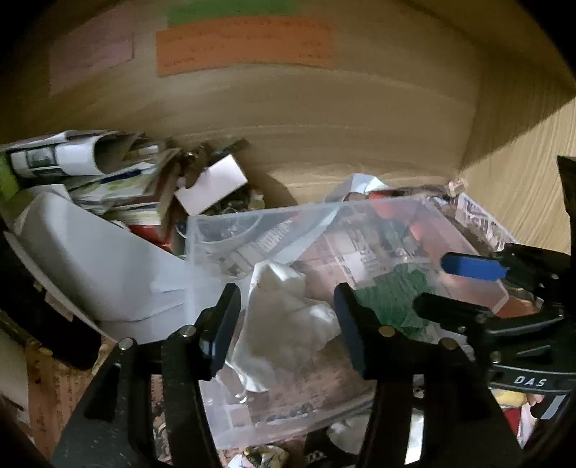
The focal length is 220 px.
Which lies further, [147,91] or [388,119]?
[388,119]

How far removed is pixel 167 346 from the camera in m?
0.065

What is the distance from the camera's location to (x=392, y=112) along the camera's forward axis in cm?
26.2

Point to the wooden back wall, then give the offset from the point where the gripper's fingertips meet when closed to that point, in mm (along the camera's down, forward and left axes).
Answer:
(324, 119), offset (-182, 128, -48)

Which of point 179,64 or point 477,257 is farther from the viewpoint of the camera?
point 179,64

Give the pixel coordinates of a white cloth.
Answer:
(284, 317)

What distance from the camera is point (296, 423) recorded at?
12.1cm

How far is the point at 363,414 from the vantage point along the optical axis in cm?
11.2

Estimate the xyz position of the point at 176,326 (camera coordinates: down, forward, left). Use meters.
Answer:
(0.086, 0.171, 0.101)

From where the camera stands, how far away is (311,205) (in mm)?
195

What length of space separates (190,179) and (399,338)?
19.6 centimetres

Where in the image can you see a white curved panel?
(94,259)

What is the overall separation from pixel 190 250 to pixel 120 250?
81 mm

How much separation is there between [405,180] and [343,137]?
15.8 centimetres

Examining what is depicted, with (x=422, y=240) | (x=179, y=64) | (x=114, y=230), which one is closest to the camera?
(x=114, y=230)

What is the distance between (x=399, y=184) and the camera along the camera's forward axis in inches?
13.99

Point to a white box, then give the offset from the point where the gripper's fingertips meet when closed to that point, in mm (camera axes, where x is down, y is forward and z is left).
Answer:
[212,184], offset (-83, 77, 74)

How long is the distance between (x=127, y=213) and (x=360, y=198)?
1.035ft

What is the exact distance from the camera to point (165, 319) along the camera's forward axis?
0.570ft

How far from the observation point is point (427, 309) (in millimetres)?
114

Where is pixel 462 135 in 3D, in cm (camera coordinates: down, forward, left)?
(-18.8, 29.9, -33.8)

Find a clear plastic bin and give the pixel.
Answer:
(274, 223)

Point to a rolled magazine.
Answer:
[68, 155]
